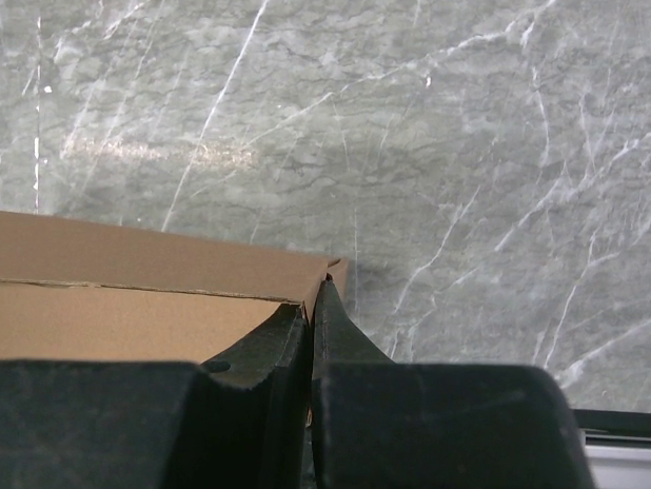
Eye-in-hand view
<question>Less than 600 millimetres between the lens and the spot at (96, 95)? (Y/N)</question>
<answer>Y</answer>
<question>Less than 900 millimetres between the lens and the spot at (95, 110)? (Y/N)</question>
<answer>Y</answer>
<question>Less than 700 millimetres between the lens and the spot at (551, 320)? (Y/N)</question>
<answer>Y</answer>
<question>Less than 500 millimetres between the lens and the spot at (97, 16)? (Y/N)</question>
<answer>Y</answer>
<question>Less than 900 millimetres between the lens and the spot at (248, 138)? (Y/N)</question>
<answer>Y</answer>
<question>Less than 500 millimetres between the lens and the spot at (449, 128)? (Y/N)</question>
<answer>Y</answer>
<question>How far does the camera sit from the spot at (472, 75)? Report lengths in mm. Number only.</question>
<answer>349</answer>
